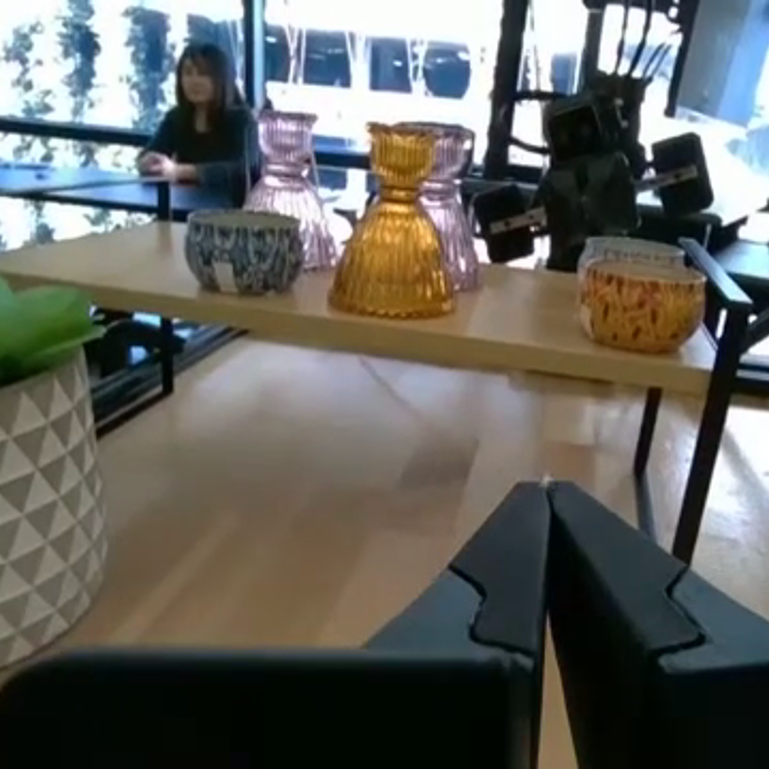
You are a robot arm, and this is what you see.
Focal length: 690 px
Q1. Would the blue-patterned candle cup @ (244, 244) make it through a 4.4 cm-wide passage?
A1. no

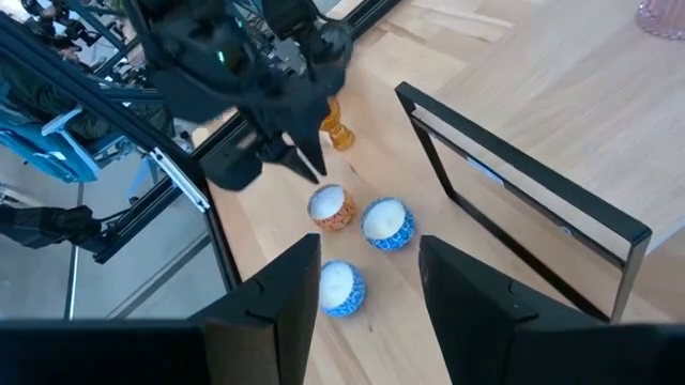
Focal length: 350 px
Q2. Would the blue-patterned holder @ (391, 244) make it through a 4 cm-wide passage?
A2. no

